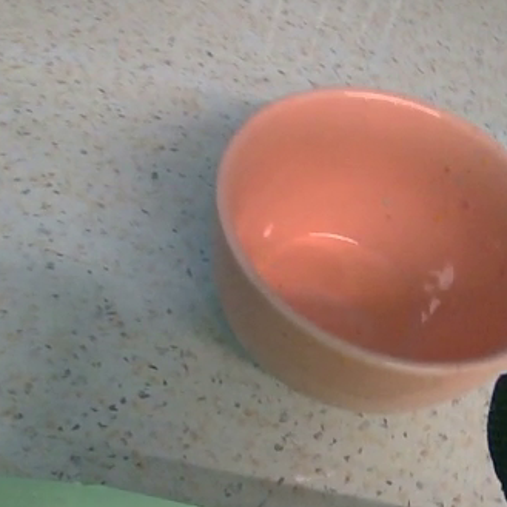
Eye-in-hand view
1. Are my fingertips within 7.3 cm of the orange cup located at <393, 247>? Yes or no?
No
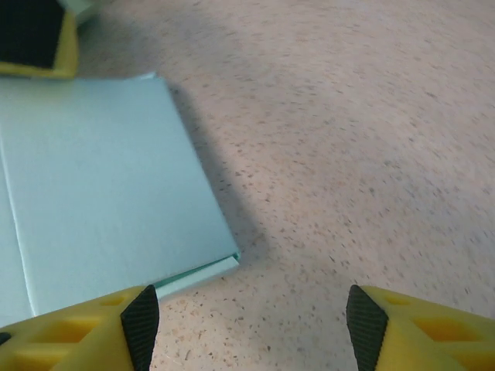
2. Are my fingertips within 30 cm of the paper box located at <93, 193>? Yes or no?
Yes
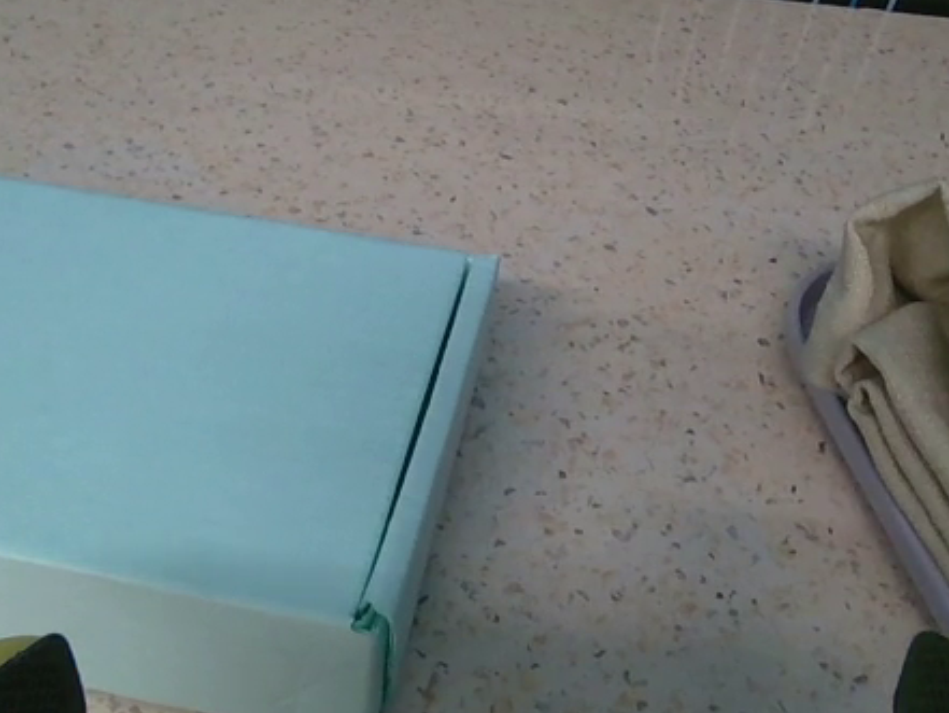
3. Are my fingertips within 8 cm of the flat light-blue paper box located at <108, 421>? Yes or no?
No
